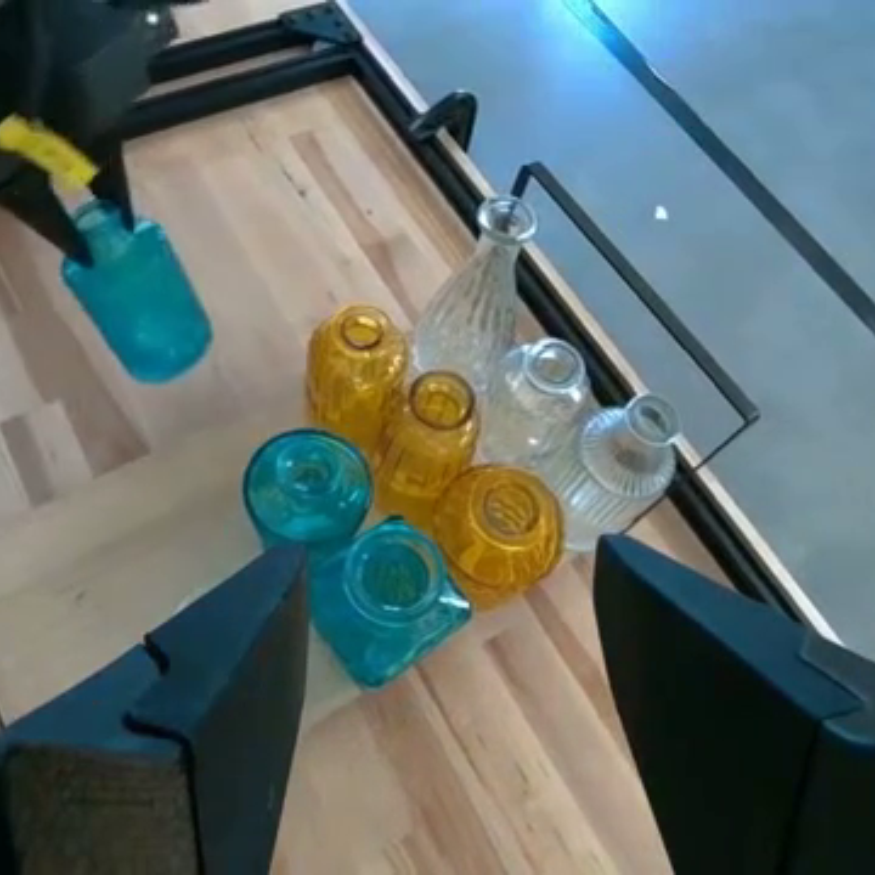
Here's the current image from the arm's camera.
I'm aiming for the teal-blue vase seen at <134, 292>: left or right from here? left
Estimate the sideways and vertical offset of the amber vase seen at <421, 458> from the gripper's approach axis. It's 0.5 in right and 4.2 in down.
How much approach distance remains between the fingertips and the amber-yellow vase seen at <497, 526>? I'd say 10.6 in.
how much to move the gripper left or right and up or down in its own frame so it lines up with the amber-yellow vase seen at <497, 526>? Move 1.9 in right and 5.1 in down.
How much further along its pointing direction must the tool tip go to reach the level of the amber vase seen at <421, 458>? 12.0 in from the fingertips.
